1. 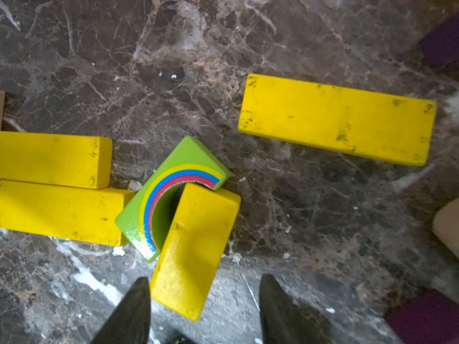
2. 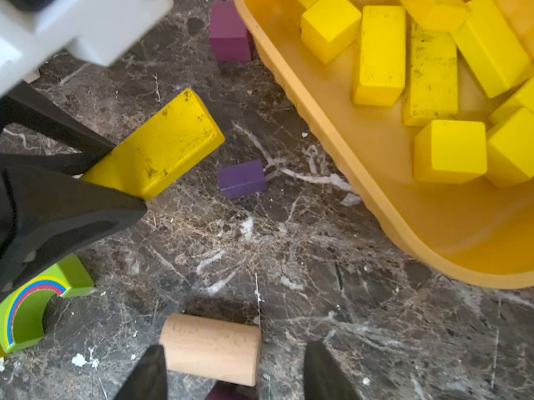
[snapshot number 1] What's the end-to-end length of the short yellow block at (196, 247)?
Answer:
0.060 meters
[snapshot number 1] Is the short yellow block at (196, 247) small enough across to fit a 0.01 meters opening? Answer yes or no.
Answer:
no
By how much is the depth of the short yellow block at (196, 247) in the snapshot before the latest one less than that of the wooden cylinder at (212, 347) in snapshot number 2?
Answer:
0.079 meters
